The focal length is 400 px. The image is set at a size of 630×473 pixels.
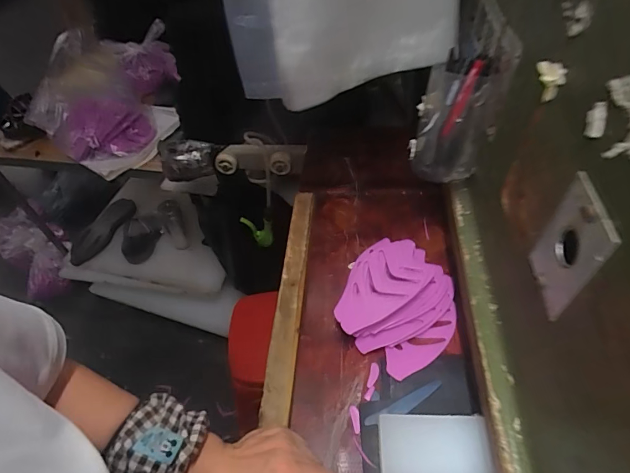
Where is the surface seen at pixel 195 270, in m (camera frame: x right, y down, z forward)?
(-0.420, 0.120, 1.399)

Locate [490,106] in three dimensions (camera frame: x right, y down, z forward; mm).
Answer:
(179, -132, 421)

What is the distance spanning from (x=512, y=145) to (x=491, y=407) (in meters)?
0.263

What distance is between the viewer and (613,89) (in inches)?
9.01

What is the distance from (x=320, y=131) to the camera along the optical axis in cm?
96.4

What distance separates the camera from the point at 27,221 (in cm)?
174.0

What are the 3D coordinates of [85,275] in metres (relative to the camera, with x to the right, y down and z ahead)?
(-0.843, 0.146, 1.455)

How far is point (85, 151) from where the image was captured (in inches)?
43.70

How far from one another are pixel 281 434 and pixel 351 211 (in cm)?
36.8

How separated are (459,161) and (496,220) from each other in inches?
3.14

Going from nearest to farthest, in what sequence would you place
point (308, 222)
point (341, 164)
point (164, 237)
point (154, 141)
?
point (308, 222)
point (341, 164)
point (154, 141)
point (164, 237)

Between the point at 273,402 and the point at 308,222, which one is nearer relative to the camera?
the point at 273,402

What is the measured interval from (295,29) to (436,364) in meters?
0.408

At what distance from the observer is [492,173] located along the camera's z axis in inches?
17.91

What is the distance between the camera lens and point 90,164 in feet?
3.659

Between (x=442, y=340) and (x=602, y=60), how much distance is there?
1.063 feet

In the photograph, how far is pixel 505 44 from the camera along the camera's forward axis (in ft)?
1.295

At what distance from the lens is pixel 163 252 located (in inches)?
57.31

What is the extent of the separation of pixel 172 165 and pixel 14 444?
0.669 m

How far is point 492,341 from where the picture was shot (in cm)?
38.2

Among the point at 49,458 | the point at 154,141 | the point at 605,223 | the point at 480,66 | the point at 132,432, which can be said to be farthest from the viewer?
the point at 154,141

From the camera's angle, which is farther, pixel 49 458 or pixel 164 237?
pixel 164 237

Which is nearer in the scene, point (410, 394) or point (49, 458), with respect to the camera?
point (49, 458)
